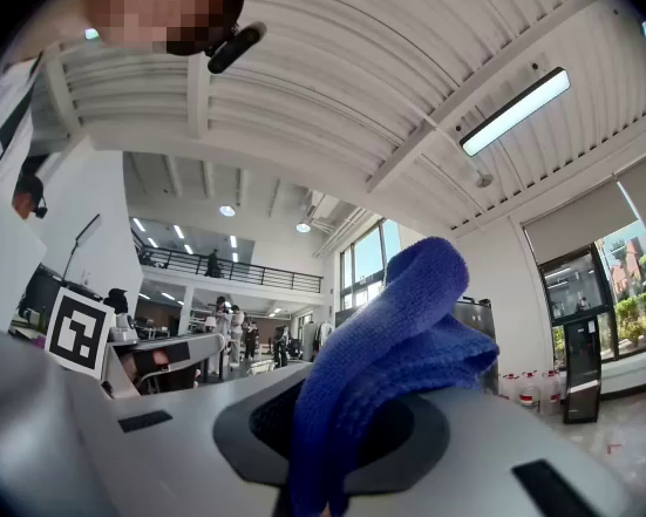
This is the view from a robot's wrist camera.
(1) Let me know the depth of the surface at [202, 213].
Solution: 641.4 centimeters
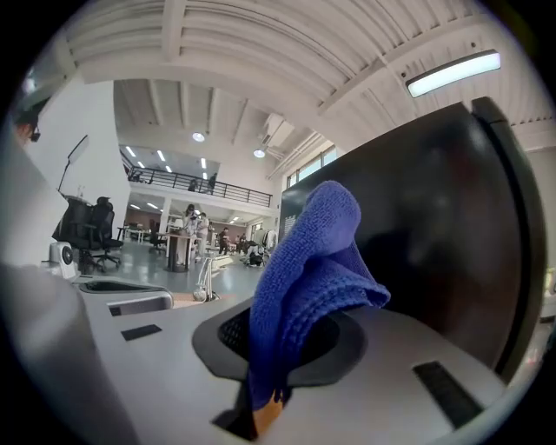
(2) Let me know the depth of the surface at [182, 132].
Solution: 473.7 centimeters
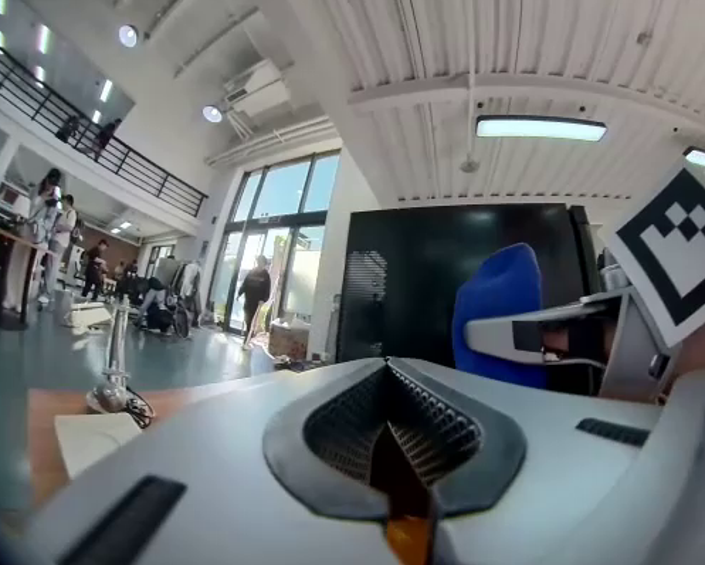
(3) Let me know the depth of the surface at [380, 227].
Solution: 32.2 centimeters
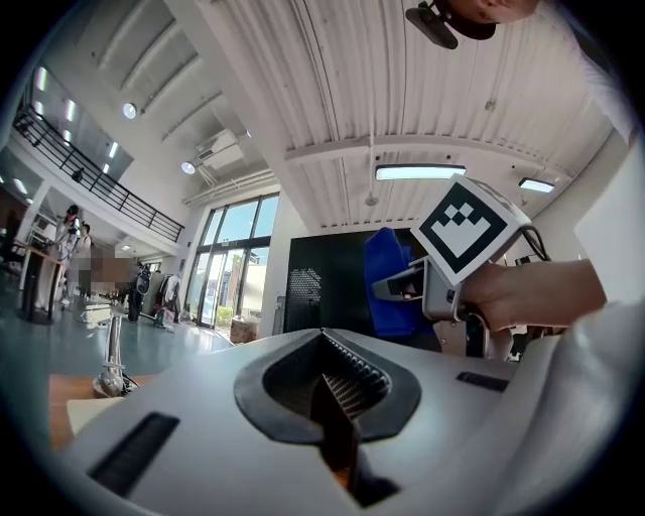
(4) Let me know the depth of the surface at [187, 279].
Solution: 433.9 centimeters
